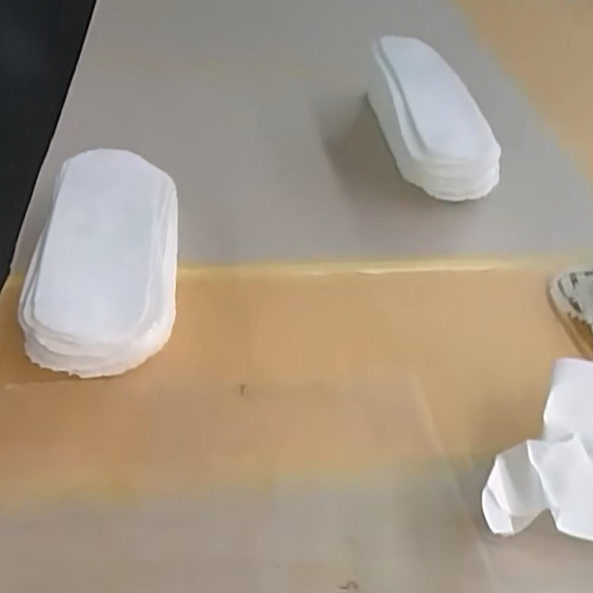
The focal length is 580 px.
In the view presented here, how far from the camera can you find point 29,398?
1.166 ft

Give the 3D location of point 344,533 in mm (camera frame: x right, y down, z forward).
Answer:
(26, 130, 319)

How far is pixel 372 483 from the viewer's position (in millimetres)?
344

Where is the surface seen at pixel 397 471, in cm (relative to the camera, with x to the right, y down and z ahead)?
(6.1, 10.6, 35.2)

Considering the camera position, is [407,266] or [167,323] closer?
[167,323]

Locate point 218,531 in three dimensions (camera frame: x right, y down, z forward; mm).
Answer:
(-42, 126, 312)

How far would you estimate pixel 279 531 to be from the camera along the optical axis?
1.037ft

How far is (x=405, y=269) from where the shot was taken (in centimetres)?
46.9

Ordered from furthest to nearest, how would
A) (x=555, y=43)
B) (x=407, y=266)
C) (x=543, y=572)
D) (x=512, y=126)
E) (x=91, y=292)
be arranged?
(x=512, y=126) > (x=555, y=43) > (x=407, y=266) > (x=91, y=292) > (x=543, y=572)

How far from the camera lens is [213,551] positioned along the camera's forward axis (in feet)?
1.00

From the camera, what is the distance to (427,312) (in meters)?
0.47

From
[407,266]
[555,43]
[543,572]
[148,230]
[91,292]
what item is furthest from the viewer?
[555,43]

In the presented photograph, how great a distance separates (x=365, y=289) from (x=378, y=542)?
0.20m

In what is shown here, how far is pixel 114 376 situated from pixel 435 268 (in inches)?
10.31

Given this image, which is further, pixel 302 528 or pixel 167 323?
pixel 167 323

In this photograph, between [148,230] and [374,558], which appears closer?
[374,558]

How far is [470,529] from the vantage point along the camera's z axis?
1.076ft

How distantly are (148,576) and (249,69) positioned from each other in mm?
766

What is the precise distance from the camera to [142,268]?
14.88 inches

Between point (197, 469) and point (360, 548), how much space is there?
0.10 metres

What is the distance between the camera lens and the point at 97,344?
0.34m

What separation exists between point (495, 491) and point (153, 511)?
18.1 cm

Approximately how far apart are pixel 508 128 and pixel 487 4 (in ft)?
0.93
